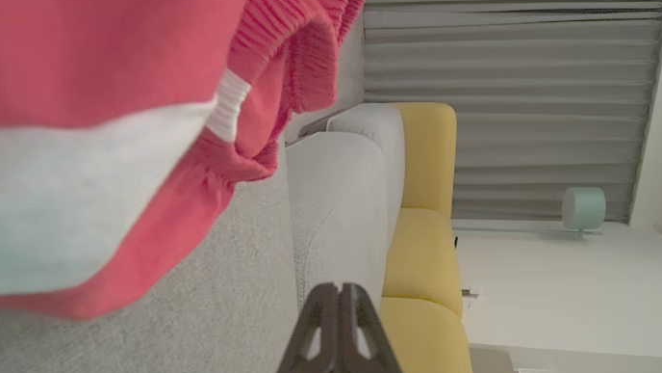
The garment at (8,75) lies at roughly 76 mm from the camera.
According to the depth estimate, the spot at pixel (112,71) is 89 mm from the camera.
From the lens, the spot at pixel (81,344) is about 169 mm away.
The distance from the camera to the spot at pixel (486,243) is 2914 mm.
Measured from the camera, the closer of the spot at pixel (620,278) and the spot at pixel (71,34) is the spot at pixel (71,34).
